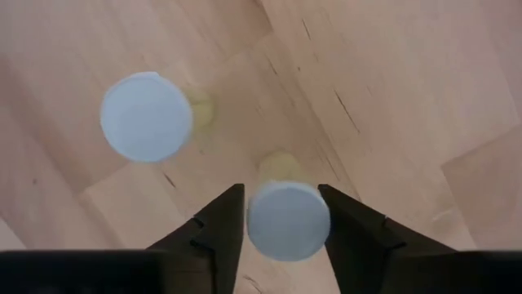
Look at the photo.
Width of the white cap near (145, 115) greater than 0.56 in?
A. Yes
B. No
A.

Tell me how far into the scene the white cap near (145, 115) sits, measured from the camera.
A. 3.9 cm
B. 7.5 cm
B.

